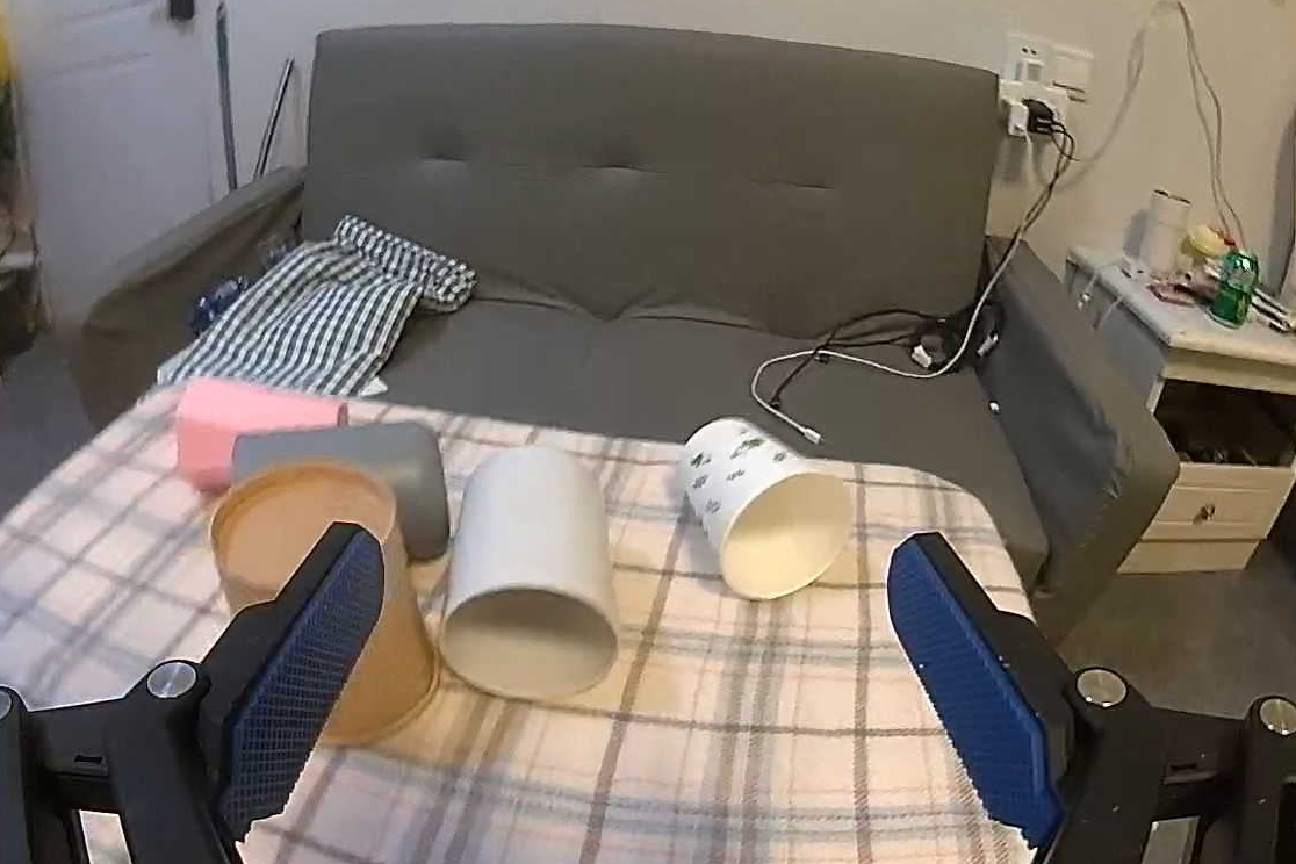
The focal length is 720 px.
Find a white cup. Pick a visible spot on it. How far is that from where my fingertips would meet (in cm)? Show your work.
Where the fingertips would meet: pixel (643, 536), depth ≈ 12.9 cm
White cup: pixel (777, 520), depth ≈ 34.9 cm
Ahead = object depth − fingertip depth = 34.9 − 12.9 = 22.0 cm
Right of the fingertips ≈ 6.9 cm
Down from the fingertips ≈ 5.5 cm
Distance = √(ahead² + right² + down²) = √(22.0² + 6.9² + 5.5²) = 23.7 cm
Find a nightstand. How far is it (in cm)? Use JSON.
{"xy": [1248, 410], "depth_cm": 97.0}
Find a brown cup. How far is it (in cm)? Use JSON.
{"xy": [280, 510], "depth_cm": 24.5}
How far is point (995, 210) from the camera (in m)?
1.102
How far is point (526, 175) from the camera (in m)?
1.106
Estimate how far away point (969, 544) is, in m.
0.369
